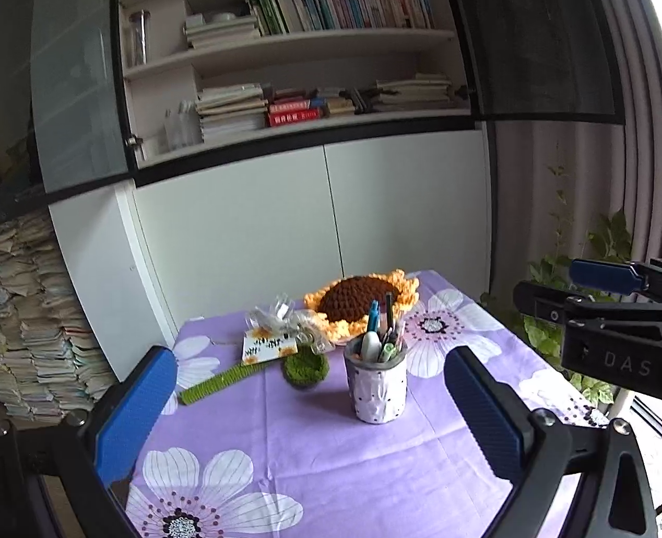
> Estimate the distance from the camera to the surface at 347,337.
roughly 48.0 cm
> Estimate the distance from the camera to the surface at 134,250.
roughly 71.1 cm
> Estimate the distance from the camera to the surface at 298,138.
roughly 78.0 cm
